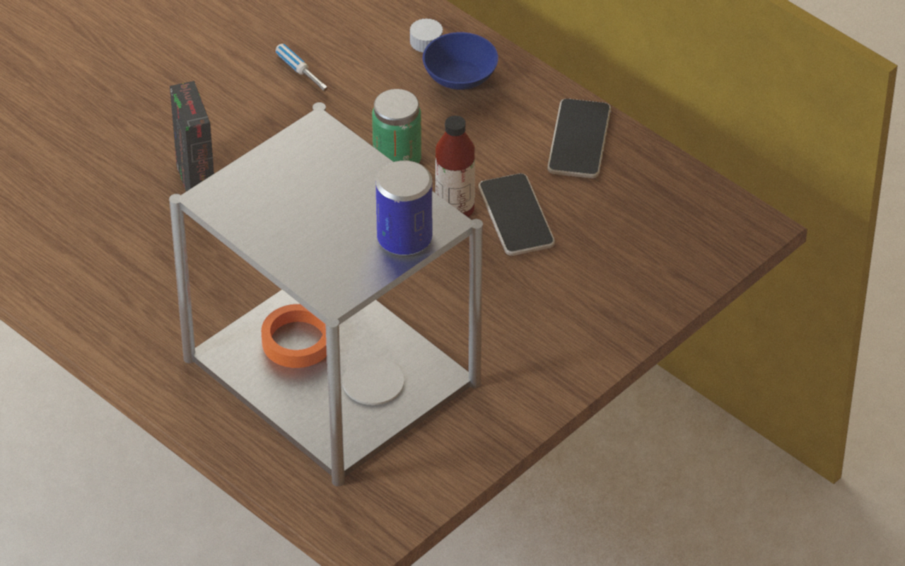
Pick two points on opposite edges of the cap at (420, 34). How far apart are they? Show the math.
Physical size ≈ 5.6 cm
Edge pixels: (410, 44), (436, 21)
Size in the image = √((436 − 410)² + (44 − 21)²) = 35 px
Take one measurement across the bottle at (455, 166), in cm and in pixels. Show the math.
Physical size ≈ 5.7 cm
Edge pixels: (435, 166), (474, 166)
Size in the image = 474 − 435 = 39 px
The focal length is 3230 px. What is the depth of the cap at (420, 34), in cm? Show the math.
Distance from the camera = focal length × physical size / size in the image = 3230 × 5.6 / 35 = 516.8 cm
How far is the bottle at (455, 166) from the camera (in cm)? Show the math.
Distance from the camera = focal length × physical size / size in the image = 3230 × 5.7 / 39 = 472.1 cm
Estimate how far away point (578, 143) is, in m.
4.865
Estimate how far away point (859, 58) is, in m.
4.694
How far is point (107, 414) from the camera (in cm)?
543.9
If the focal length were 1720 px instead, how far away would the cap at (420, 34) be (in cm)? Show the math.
Distance from the camera = focal length × physical size / size in the image = 1720 × 5.6 / 35 = 275.2 cm
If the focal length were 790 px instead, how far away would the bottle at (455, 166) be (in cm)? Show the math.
Distance from the camera = focal length × physical size / size in the image = 790 × 5.7 / 39 = 115.5 cm
